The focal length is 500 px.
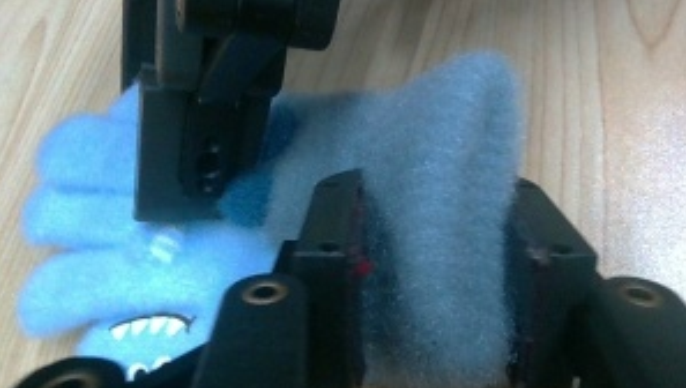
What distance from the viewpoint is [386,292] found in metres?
0.082

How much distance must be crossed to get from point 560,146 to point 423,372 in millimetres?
66

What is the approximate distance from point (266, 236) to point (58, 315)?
0.049 meters

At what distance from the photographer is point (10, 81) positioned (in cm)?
20.4

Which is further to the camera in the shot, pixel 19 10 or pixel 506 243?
pixel 19 10

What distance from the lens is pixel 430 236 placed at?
80 mm

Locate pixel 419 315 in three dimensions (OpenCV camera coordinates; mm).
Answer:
(12, 19, 77)

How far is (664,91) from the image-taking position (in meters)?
0.112

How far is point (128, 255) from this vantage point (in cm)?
11.0

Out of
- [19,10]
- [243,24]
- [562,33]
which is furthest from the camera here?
[19,10]

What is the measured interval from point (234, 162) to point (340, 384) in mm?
47

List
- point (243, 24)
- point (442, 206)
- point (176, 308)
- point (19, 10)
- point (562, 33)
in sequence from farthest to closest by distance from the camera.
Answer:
point (19, 10), point (562, 33), point (176, 308), point (442, 206), point (243, 24)

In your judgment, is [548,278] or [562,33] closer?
[548,278]

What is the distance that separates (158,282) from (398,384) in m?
0.053

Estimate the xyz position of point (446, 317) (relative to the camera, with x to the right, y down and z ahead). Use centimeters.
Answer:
(1.6, 1.9, 7.6)

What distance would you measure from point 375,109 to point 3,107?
0.538 ft

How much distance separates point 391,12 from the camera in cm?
15.1

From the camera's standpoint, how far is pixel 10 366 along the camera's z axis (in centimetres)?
14.2

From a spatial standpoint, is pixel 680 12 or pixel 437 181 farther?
pixel 680 12

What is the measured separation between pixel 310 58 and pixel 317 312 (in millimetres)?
101

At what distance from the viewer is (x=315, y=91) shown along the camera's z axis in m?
0.148

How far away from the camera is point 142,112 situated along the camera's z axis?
0.085 meters

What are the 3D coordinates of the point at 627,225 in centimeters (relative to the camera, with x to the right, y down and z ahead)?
(6.0, 0.7, 10.2)
